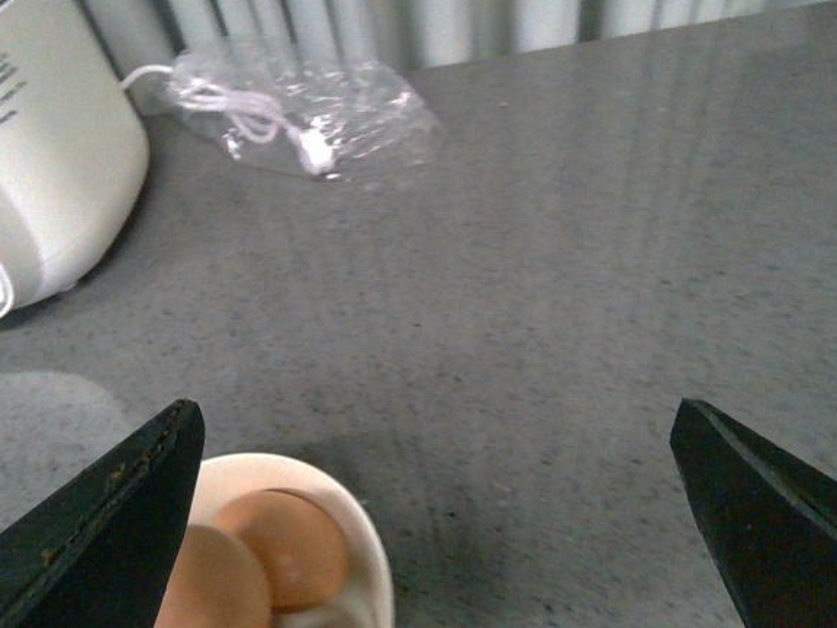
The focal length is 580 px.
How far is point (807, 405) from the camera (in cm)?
25.3
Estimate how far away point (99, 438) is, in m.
0.299
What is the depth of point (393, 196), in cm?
41.2
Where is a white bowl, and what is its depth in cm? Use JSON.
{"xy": [361, 605], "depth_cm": 20.4}
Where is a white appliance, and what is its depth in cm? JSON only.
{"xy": [34, 145], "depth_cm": 31.2}
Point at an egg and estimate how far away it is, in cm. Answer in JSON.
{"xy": [295, 537], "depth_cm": 20.5}
